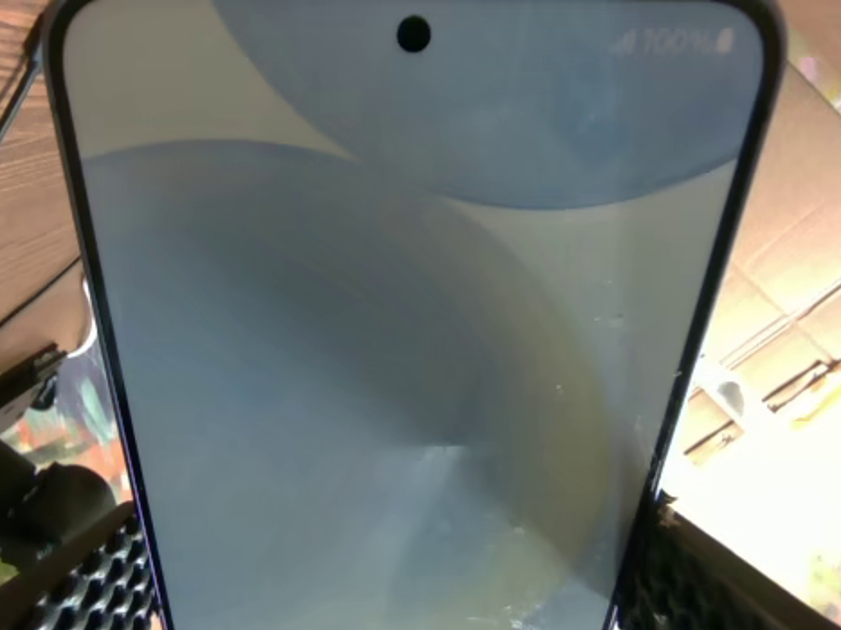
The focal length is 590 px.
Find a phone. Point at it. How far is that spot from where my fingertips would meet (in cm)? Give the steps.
Where the fingertips would meet: pixel (359, 532), depth ≈ 9.5 cm
Phone: pixel (409, 189), depth ≈ 6.7 cm
Forward = object depth - fingertip depth = 6.7 - 9.5 = -2.8 cm
Right of the fingertips ≈ 0.6 cm
Down from the fingertips ≈ -4.9 cm
Distance = √(forward² + right² + down²) = √((-2.8)² + 0.6² + (-4.9)²) = 5.7 cm
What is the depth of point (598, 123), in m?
0.063
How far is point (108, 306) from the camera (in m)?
0.074
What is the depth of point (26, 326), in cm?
51.8
